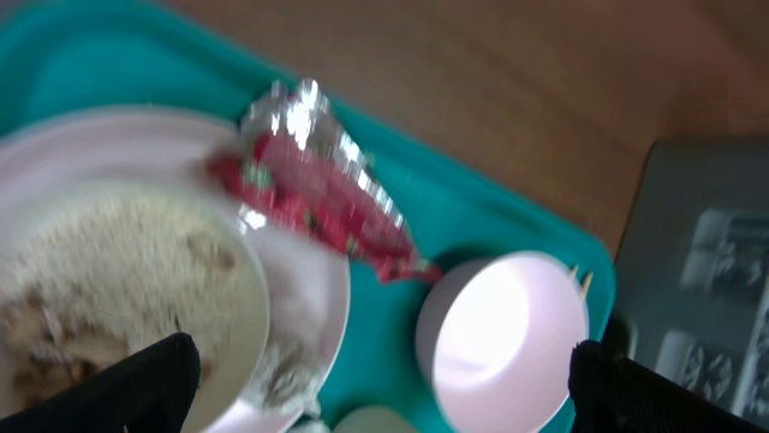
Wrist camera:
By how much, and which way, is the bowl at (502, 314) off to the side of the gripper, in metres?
Right: 0.085 m.
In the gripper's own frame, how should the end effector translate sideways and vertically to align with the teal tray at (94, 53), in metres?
Left: 0.137 m, up: 0.061 m.
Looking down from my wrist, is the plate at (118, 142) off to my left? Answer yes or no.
Yes.
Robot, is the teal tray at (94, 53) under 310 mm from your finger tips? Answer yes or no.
Yes.
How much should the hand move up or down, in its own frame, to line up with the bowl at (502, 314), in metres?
Down: 0.116 m.
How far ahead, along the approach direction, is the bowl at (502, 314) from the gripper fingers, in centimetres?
15.3 cm.
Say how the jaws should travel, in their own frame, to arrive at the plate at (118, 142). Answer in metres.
Left: 0.123 m, up: 0.024 m, forward: 0.105 m.
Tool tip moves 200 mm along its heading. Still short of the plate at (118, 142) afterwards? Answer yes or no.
No.
